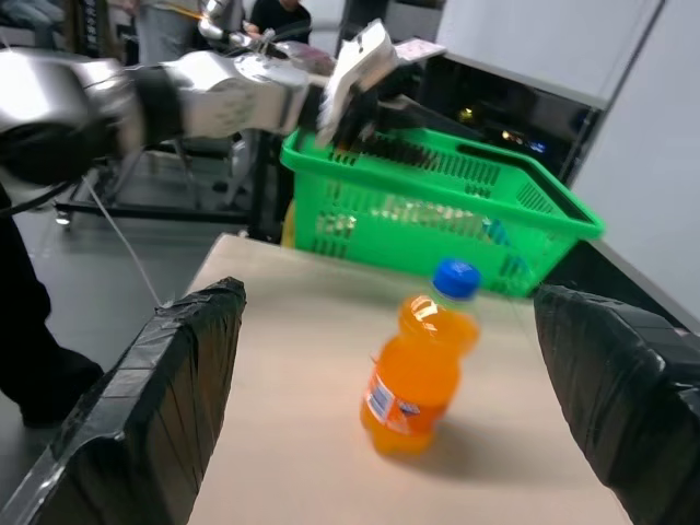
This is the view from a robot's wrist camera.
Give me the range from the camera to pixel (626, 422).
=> It's roughly 6.7 centimeters from the lens.
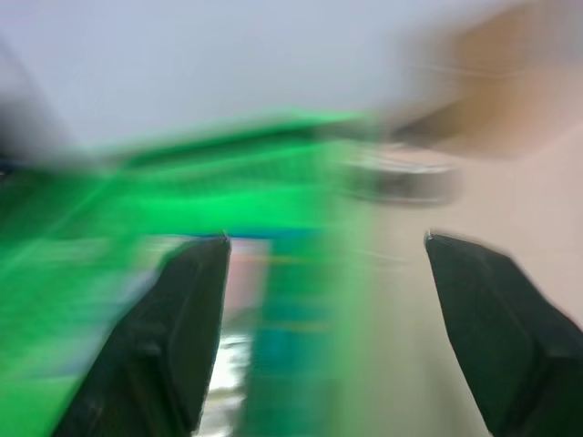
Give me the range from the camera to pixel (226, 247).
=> It's roughly 9.5 centimeters from the lens.
